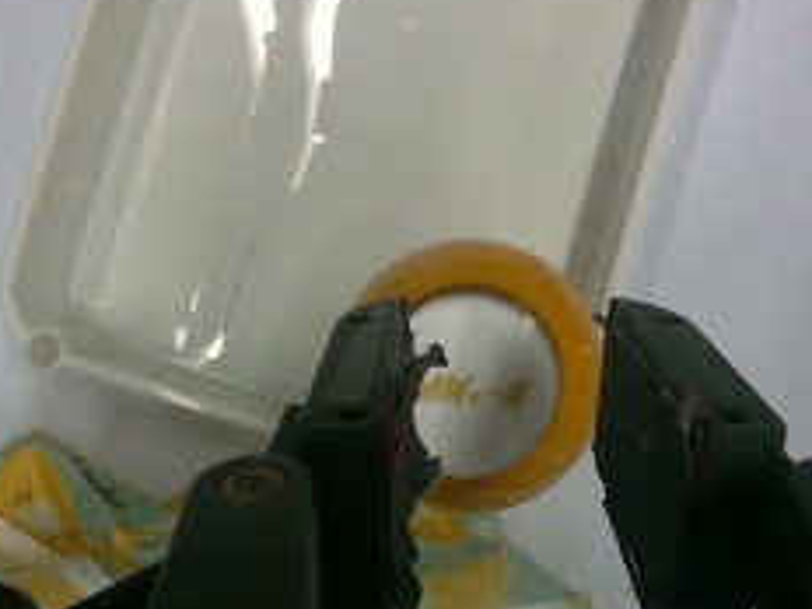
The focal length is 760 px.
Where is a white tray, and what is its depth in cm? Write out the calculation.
Position in the image: (362, 89)
Edges: (36, 173), (635, 173)
Size in pixels = 635 - 36 = 599 px
Actual size: about 21.8 cm
Distance from the camera = focal length * actual size / size in pixels = 760 * 21.8 / 599 = 27.7 cm
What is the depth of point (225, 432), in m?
0.30
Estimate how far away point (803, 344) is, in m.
0.28
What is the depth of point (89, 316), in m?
0.29
